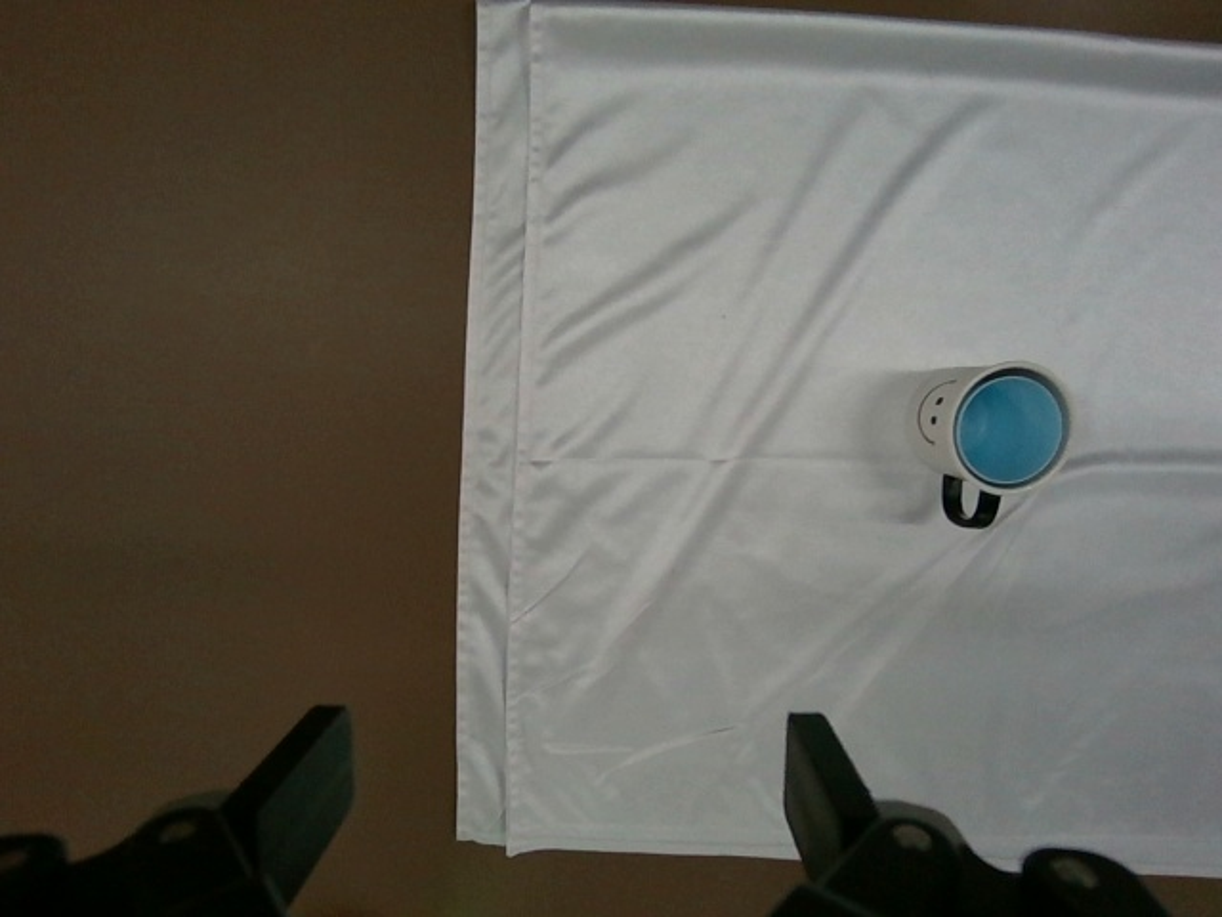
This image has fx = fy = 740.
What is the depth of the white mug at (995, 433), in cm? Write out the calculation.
Physical size ≈ 9.7 cm
Opposite edges: (963, 367), (1023, 489)
Apparent size = √((1023 − 963)² + (489 − 367)²) = 136 px
Depth = focal length × physical size ÷ apparent size = 740 × 9.7 ÷ 136 = 52.8 cm
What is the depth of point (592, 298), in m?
0.585
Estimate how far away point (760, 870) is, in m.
0.652
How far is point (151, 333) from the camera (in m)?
0.577
